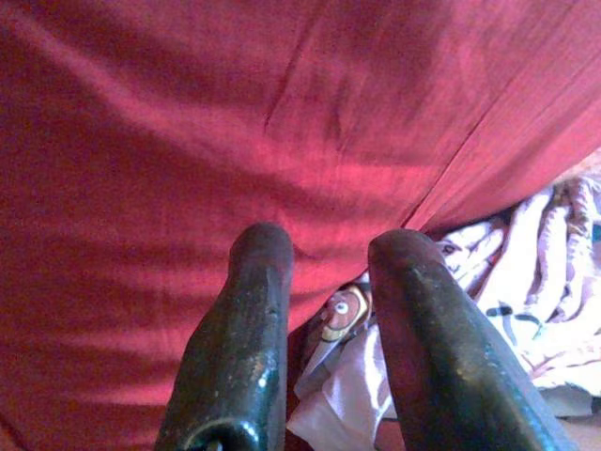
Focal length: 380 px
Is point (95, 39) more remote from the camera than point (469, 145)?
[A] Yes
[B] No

B

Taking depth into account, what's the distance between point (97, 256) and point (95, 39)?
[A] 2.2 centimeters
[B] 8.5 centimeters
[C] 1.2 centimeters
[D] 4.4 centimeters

B

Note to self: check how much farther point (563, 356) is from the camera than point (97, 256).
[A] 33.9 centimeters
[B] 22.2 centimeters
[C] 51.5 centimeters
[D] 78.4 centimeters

B

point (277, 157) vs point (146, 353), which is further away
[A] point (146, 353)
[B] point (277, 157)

A

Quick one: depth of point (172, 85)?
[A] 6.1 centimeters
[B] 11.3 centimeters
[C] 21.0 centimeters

B

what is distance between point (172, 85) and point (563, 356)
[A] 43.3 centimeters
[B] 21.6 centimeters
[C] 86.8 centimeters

A

